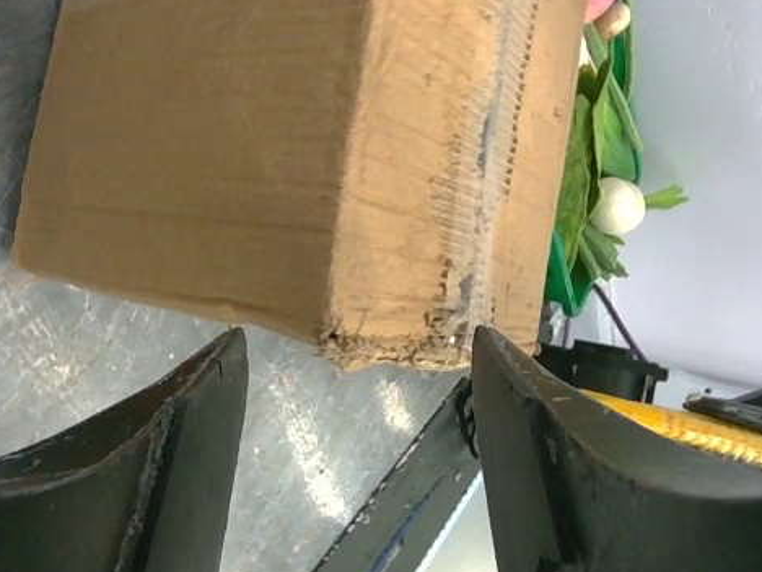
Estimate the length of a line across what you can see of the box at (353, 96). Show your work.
Actual size ≈ 21.8 cm
Endpoints: (52, 49), (567, 130)
Size in pixels = sqrt((567 - 52)^2 + (130 - 49)^2) = 521 px
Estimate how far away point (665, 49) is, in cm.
70.1
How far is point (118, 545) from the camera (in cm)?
7.0
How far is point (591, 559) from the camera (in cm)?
7.0
